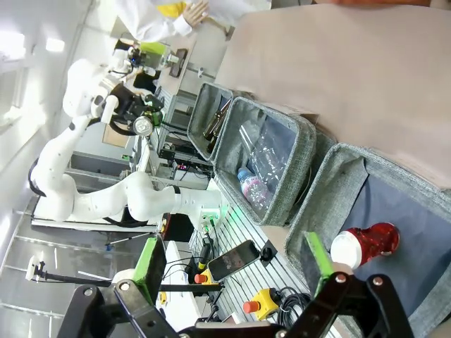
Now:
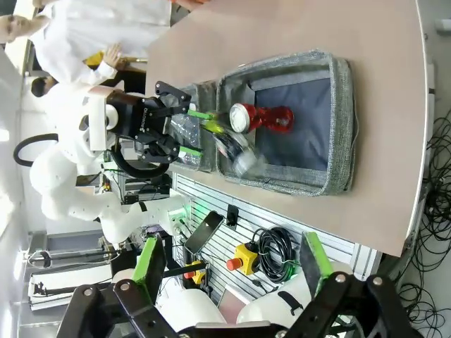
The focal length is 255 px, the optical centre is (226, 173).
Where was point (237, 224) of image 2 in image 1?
[271, 263]
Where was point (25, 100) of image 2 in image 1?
[91, 15]
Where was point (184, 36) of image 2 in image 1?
[291, 29]
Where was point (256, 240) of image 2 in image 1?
[283, 292]
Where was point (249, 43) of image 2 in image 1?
[383, 100]
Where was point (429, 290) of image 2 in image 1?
out of view
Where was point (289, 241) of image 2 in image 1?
hidden
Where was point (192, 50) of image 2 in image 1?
[297, 54]
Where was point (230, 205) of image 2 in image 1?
[269, 241]
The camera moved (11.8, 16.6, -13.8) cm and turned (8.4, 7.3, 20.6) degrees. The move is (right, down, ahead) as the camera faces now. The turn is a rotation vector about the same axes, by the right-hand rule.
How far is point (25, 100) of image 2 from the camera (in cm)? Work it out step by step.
Match in image 1: (91, 15)
Lens distortion: too large to triangulate
Estimated depth ≈ 403.4 cm
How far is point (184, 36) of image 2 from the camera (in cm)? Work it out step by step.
Match in image 1: (291, 29)
Lens distortion: too large to triangulate
Estimated depth ≈ 84.1 cm
